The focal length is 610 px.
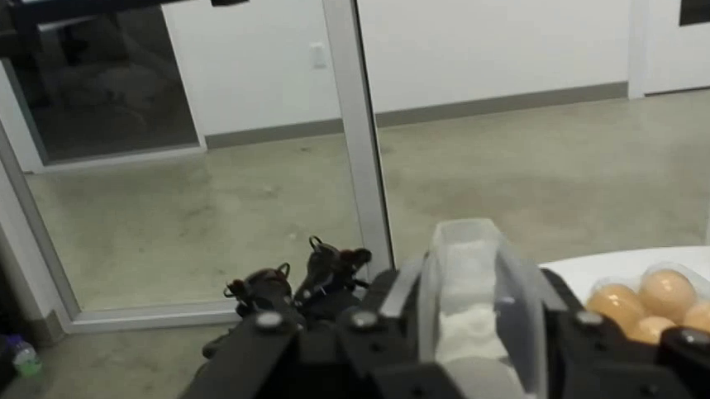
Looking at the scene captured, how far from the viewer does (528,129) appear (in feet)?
10.796

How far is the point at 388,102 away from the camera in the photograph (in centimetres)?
349.9

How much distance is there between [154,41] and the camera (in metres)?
3.038

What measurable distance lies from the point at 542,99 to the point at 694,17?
81.9 cm

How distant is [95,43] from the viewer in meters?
3.046

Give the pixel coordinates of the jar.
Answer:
(472, 341)

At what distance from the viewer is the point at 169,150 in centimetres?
331.8

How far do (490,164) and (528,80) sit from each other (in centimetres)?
67.7

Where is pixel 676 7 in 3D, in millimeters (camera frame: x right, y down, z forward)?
(1641, -977, 3168)

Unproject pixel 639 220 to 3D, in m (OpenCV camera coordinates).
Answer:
(1.070, 0.079, 2.299)

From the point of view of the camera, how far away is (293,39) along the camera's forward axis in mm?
2192

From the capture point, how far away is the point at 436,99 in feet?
11.358

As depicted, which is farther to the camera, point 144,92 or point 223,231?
point 144,92

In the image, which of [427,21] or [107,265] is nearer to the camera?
[107,265]

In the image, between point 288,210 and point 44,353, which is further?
point 288,210

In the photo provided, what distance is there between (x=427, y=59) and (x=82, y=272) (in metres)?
2.061

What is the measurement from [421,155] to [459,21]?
73.8 cm

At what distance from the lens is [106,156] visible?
3.296m
